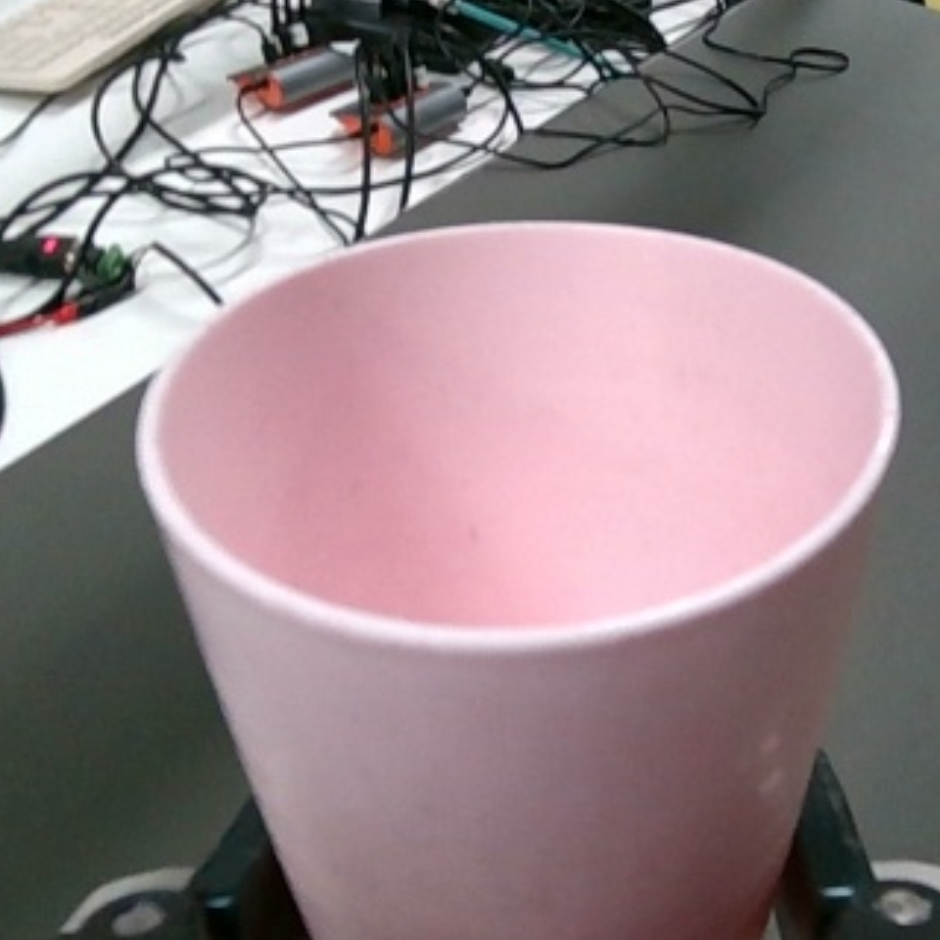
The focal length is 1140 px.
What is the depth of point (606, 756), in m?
0.088
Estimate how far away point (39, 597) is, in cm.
50.6
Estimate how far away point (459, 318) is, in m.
0.139
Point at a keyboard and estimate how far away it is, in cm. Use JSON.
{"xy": [71, 33], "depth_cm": 93.6}
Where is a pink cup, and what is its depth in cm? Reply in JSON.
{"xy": [509, 494], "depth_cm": 15.1}
